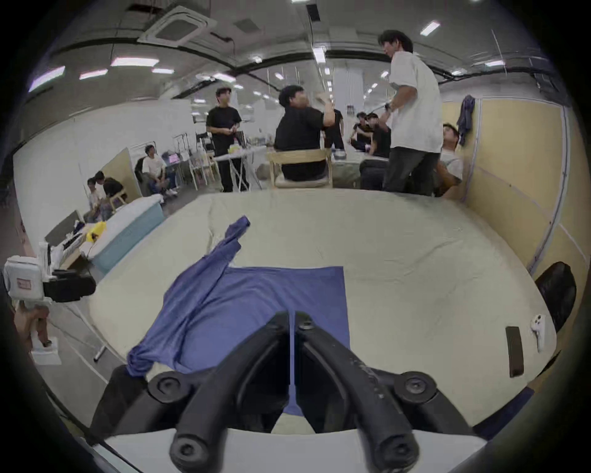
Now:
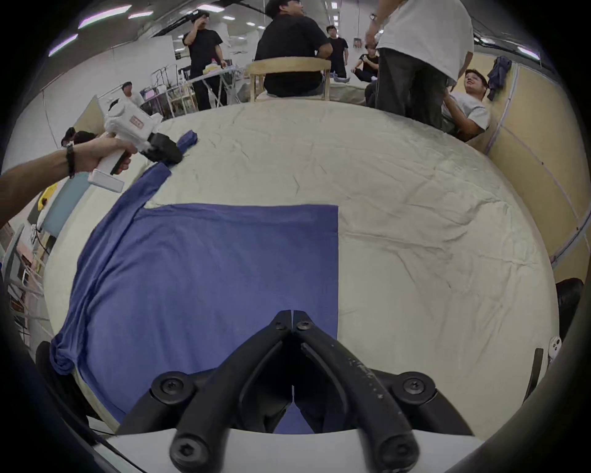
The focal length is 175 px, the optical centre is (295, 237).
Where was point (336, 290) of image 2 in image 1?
[344, 298]
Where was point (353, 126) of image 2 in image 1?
[350, 212]
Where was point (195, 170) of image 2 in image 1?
[259, 245]
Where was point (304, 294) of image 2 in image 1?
[331, 301]
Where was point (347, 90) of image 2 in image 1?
[345, 167]
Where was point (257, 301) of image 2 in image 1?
[312, 305]
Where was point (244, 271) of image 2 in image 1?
[304, 294]
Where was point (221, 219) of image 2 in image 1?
[287, 274]
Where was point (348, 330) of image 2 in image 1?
[351, 312]
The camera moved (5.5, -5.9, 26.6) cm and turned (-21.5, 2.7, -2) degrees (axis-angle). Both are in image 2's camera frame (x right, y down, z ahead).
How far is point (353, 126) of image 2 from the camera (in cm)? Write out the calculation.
Same point in image 1: (350, 212)
Lens distortion: too large to triangulate
Depth ≈ 43.0 cm
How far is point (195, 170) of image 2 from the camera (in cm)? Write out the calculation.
Same point in image 1: (259, 245)
Lens distortion: too large to triangulate
Depth ≈ 31.7 cm
